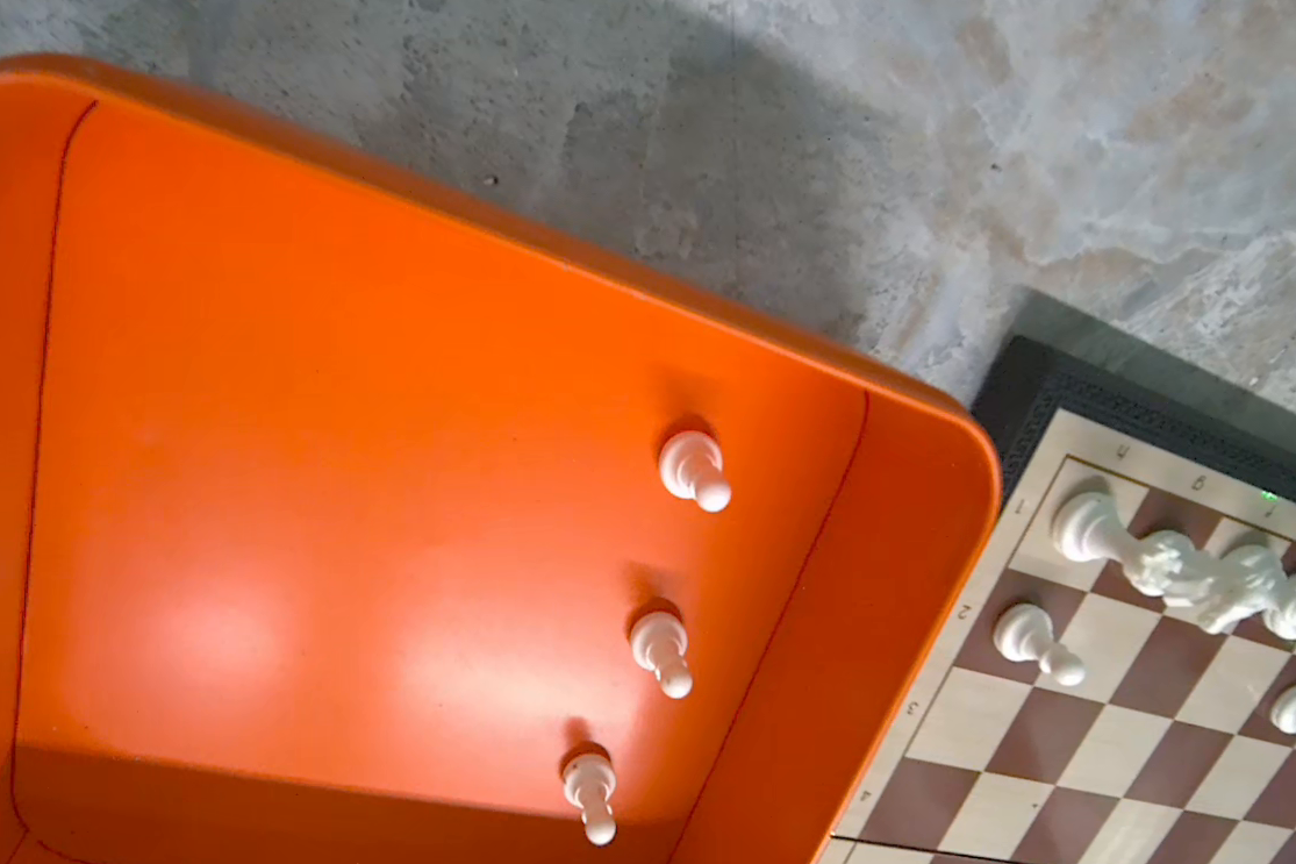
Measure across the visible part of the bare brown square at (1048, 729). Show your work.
Real span ~ 2.9 cm
Endpoints: (1021, 777), (1068, 695)
Span in pixels = sqrt((1068 - 1021)**2 + (777 - 695)**2) = 95 px
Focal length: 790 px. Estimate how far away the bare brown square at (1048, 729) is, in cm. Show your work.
Distance from the camera = focal length * real span / span in pixels = 790 * 2.9 / 95 = 24.1 cm
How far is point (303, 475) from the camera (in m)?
0.179
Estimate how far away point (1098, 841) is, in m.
0.274
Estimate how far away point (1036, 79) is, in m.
0.180
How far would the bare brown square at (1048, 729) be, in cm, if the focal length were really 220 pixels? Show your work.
Distance from the camera = focal length * real span / span in pixels = 220 * 2.9 / 95 = 6.7 cm
